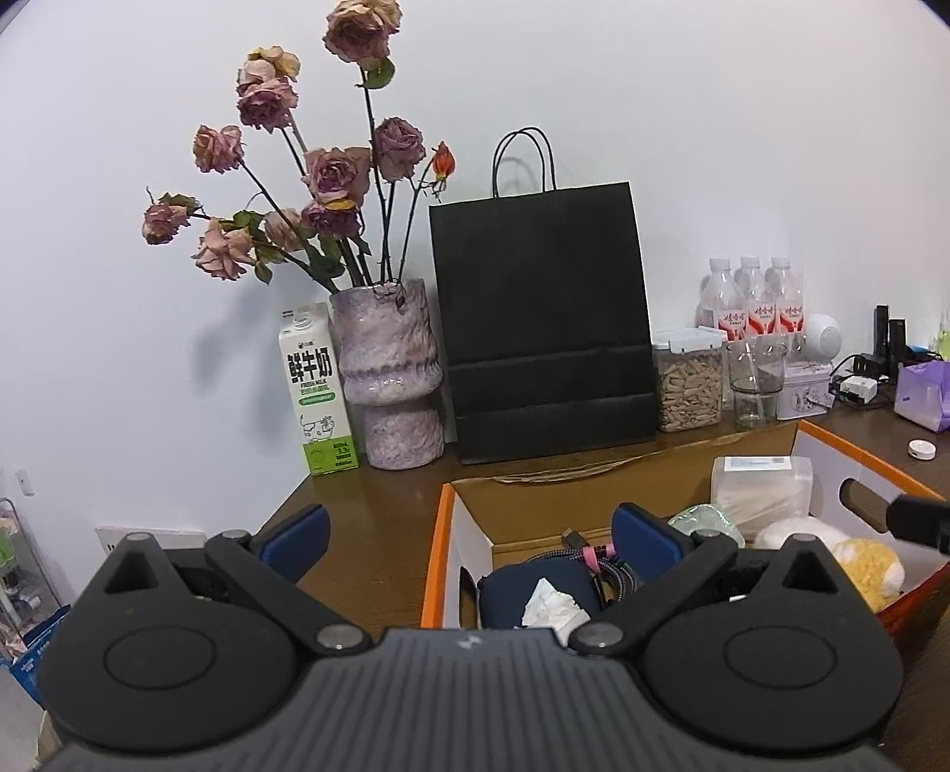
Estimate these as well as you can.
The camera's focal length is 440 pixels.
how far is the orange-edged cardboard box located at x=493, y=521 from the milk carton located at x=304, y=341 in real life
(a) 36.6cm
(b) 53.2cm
(a) 36.6cm
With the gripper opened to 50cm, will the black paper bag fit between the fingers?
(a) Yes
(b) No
(a) Yes
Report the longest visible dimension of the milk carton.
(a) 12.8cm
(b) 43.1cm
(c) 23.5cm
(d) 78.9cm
(c) 23.5cm
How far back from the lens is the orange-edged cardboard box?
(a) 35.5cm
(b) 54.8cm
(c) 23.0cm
(a) 35.5cm
